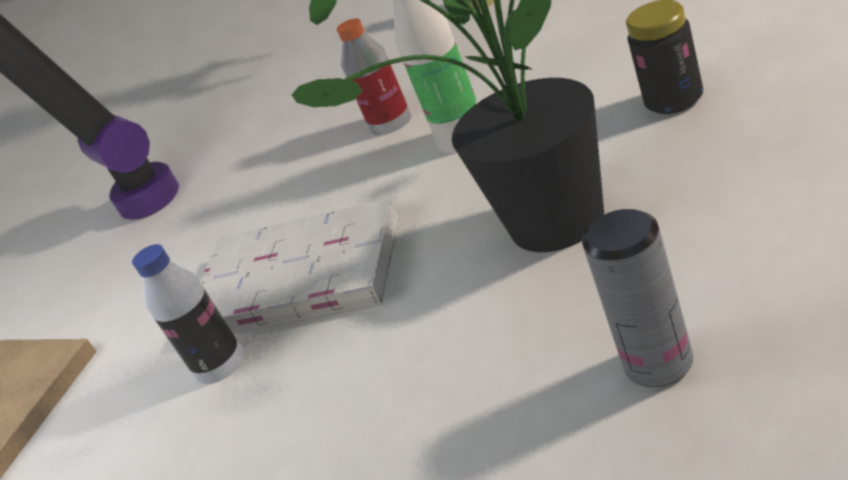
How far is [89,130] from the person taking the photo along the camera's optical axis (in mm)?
1170

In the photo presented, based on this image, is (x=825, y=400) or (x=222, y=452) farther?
(x=222, y=452)

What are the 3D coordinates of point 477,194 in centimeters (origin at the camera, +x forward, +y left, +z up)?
(101.2, -5.5, 4.7)

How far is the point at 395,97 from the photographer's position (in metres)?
1.165

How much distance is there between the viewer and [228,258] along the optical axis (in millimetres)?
1038

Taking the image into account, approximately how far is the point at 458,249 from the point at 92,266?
0.494 meters

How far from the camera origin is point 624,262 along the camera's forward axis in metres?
0.653

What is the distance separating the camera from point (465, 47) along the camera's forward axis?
1.296 m

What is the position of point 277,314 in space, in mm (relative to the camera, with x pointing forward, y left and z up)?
(945, 141, -72)

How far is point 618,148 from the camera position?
988 millimetres

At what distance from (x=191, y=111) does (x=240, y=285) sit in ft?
1.791

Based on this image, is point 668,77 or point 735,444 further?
point 668,77

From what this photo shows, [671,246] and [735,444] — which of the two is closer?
[735,444]

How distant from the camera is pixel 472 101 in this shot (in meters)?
1.072

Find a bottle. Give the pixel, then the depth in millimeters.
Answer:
[375,85], 1146 millimeters

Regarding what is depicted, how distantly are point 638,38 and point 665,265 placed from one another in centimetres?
36.1

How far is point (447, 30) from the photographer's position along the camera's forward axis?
1026 mm

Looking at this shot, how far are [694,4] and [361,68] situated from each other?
0.406 meters
